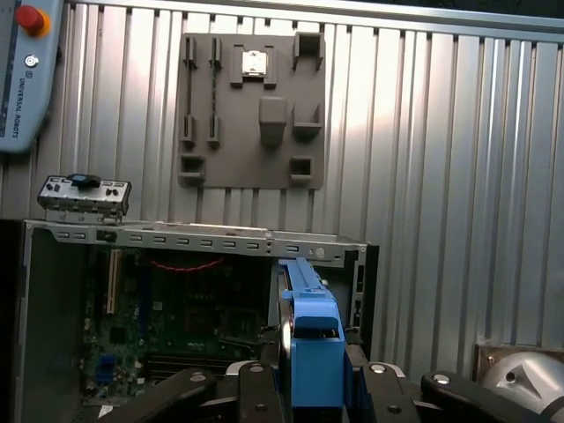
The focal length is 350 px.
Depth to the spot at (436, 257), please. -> ~50.7 centimeters.
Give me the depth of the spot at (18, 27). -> ~45.6 centimeters.
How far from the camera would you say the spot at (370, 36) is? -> ~50.5 centimeters.
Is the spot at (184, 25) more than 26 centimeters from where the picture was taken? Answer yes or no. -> Yes.
